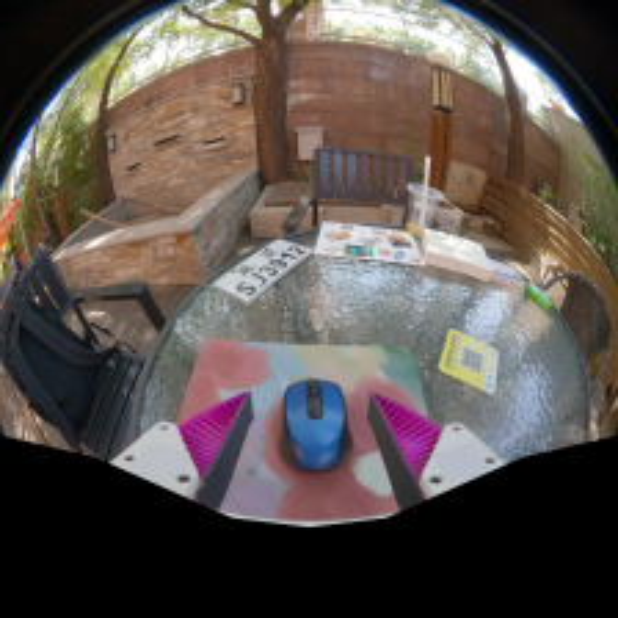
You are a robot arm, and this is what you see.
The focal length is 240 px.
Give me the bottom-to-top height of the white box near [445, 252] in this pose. The white box near [445, 252] stands 3 centimetres high.
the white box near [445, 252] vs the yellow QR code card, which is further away Looking at the white box near [445, 252] and the yellow QR code card, the one further back is the white box.
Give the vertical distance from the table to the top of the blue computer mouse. The top of the blue computer mouse is 4 centimetres above the table.
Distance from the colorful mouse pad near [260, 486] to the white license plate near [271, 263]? Between the white license plate near [271, 263] and the colorful mouse pad near [260, 486], the distance is 35 centimetres.
